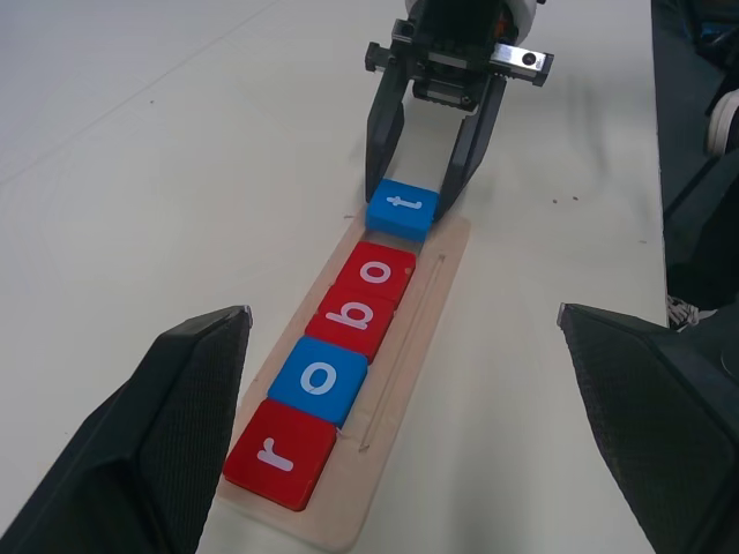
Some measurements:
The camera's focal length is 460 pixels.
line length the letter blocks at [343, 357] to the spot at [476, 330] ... 6.1 centimetres
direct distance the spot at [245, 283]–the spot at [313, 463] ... 9.8 centimetres
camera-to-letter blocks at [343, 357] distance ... 18.1 centimetres
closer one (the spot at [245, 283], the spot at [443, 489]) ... the spot at [443, 489]
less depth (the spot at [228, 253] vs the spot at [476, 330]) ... the spot at [476, 330]
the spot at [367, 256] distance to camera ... 21.9 centimetres
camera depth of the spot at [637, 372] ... 7.5 centimetres
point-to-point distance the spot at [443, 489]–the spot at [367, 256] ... 10.8 centimetres
